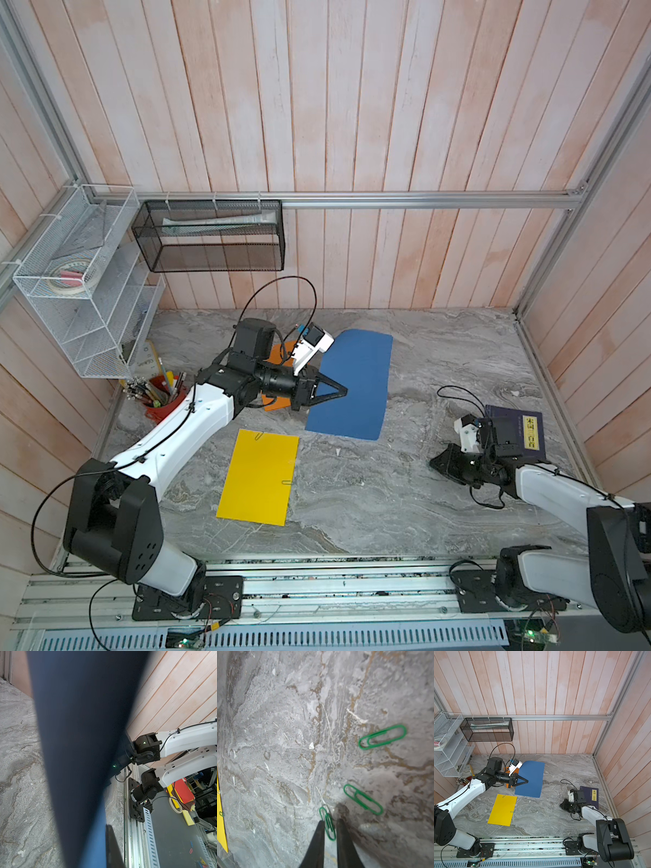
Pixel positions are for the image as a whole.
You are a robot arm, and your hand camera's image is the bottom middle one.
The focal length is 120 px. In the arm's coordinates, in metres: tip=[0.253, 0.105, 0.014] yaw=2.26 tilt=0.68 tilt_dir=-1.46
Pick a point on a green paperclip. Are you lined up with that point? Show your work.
Green paperclip: pixel (328, 824)
Spot straight below the gripper: (337, 822)
Offset right in the picture ≈ -0.008 m
Offset up in the picture ≈ -0.005 m
Picture right, in the arm's axes = (cos(yaw), sin(yaw)) = (cos(2.26), sin(2.26)) = (-0.636, 0.772)
Picture up, in the arm's axes = (-sin(yaw), cos(yaw)) = (-0.772, -0.636)
Move = offset right · picture right + offset up · picture up = -0.008 · (-0.636, 0.772) + (-0.005) · (-0.772, -0.636) = (0.009, -0.003) m
Target = tip + move = (0.253, 0.105) + (0.009, -0.003) = (0.262, 0.102) m
Distance to move = √(0.009² + (-0.003)²) = 0.009 m
Lined up (within 0.02 m)? 0.009 < 0.02, so yes
